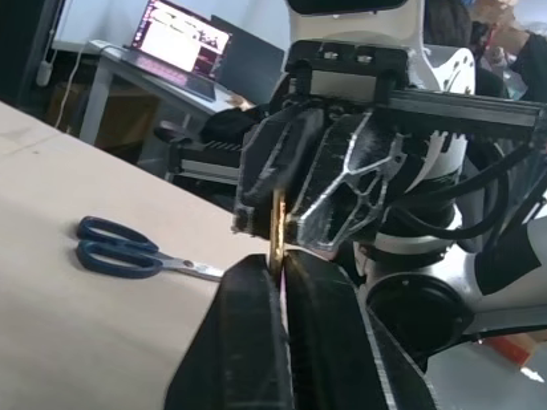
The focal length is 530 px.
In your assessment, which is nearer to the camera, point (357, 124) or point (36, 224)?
point (357, 124)

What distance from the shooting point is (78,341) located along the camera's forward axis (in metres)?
0.324

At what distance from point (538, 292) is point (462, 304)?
52 mm

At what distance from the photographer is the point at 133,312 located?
38.5cm

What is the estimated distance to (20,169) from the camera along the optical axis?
508 mm

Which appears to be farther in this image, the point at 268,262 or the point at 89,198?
the point at 89,198

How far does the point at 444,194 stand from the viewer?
23.9 cm

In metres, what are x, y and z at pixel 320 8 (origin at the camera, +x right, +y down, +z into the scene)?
(0.015, -0.063, 0.173)

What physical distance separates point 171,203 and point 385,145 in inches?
18.53

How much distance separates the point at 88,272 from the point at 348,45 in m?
0.304

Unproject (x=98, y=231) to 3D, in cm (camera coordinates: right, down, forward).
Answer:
(-15.8, 2.4, 46.1)

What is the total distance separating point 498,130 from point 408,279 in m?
0.183

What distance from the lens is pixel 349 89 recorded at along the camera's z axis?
0.556ft

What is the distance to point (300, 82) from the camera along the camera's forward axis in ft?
0.575

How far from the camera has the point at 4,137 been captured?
1.835ft

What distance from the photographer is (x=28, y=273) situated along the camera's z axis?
0.362 metres

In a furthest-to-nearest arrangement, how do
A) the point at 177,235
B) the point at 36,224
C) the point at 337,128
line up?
the point at 177,235, the point at 36,224, the point at 337,128

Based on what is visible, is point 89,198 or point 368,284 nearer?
point 368,284

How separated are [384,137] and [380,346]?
4.21 inches

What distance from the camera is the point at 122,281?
0.415 metres

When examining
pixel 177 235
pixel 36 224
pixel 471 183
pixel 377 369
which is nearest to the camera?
pixel 377 369

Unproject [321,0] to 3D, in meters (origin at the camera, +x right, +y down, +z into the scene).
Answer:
(0.015, -0.065, 0.171)

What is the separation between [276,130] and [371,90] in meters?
0.046
